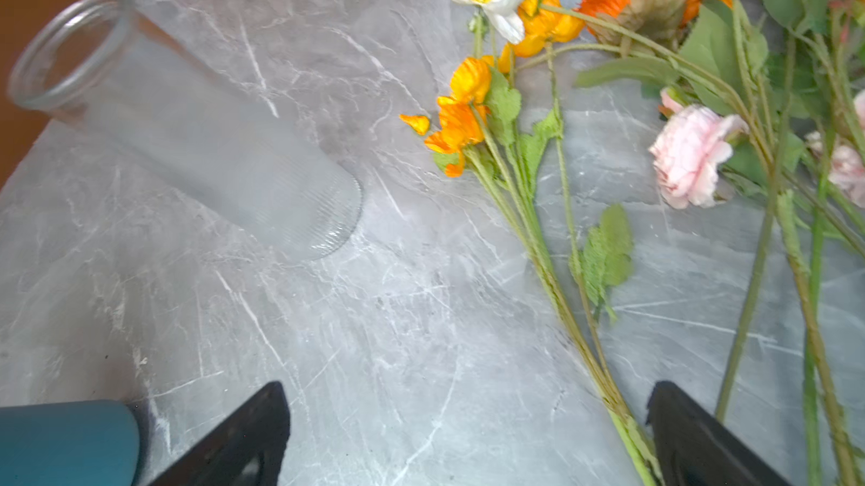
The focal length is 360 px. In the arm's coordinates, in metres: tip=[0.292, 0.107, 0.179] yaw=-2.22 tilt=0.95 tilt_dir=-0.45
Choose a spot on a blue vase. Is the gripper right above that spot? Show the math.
Blue vase: at (46, 462)
Spot straight below the gripper: (532, 387)
Error right in the image ~ -0.312 m
Error up in the image ~ -0.039 m
Image right, in the arm's axes = (cos(yaw), sin(yaw)) = (cos(-2.22), sin(-2.22)) = (-0.605, -0.797)
Image up, in the arm's axes = (-sin(yaw), cos(yaw)) = (0.797, -0.605)
Move = error right * image right + error up * image up = -0.312 * (-0.605, -0.797) + (-0.039) * (0.797, -0.605) = (0.158, 0.272) m
Target = tip + move = (0.292, 0.107) + (0.158, 0.272) = (0.450, 0.379) m
Length of the move = sqrt(0.158**2 + 0.272**2) = 0.315 m
Lined up (within 0.02 m)? 0.315 >= 0.02, so no
